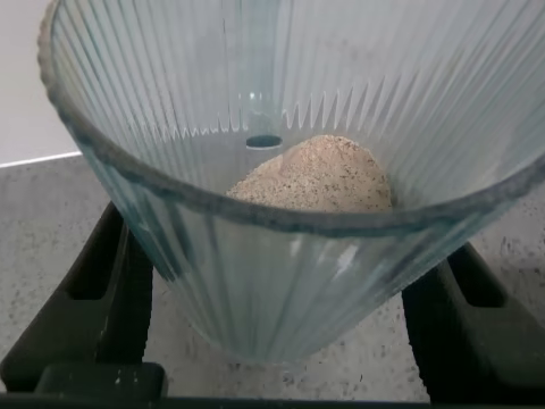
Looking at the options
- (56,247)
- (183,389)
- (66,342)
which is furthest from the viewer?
(56,247)

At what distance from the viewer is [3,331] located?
9.52 inches

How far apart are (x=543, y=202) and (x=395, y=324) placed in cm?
15.7

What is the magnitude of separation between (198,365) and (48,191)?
20.4 cm

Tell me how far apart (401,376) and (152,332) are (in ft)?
0.53

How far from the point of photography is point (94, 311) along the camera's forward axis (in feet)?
0.23

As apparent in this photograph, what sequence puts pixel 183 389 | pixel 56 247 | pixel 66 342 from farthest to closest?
pixel 56 247, pixel 183 389, pixel 66 342

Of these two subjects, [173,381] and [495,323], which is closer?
[495,323]

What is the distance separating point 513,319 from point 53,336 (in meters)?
0.09

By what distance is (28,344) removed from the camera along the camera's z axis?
2.50 inches

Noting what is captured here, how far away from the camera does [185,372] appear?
0.752 feet

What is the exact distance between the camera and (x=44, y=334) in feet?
0.21

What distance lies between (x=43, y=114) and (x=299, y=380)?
0.933ft

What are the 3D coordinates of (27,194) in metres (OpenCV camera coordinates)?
(-0.217, -0.009, 0.305)

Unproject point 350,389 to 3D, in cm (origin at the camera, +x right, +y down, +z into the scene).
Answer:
(4.6, 11.1, 22.5)

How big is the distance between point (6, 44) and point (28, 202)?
0.424 feet

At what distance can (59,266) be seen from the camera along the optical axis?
0.27 m

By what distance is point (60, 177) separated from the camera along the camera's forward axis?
0.32 m

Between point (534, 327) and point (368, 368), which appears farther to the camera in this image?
point (368, 368)

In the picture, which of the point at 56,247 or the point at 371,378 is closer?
the point at 371,378

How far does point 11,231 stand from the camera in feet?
0.94

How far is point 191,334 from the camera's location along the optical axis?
24.2 cm

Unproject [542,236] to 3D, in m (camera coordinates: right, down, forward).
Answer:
(0.194, 0.023, 0.281)
